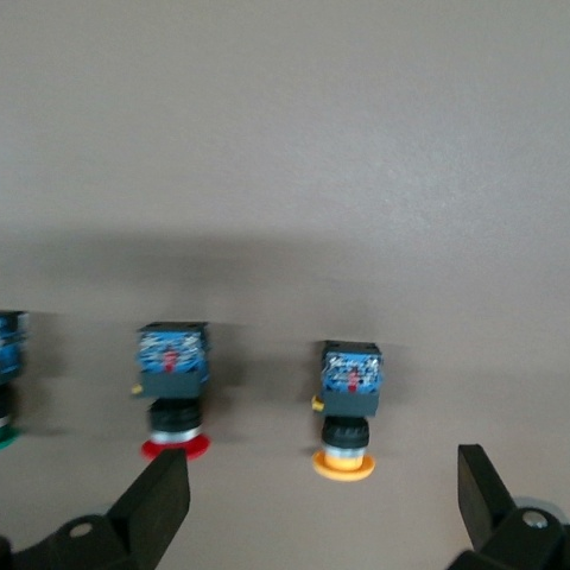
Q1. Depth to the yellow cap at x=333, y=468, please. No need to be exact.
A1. ~0.28m.

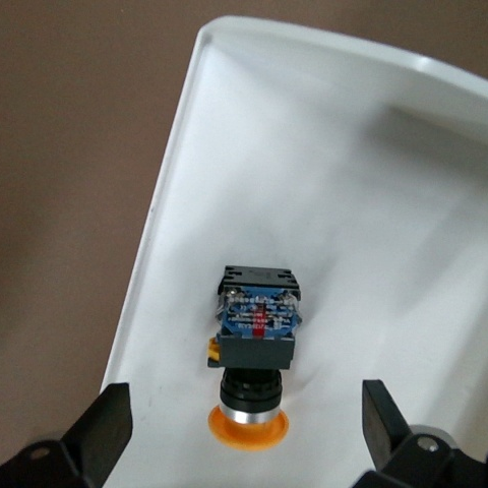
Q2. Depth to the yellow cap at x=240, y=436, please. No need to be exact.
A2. ~0.19m.

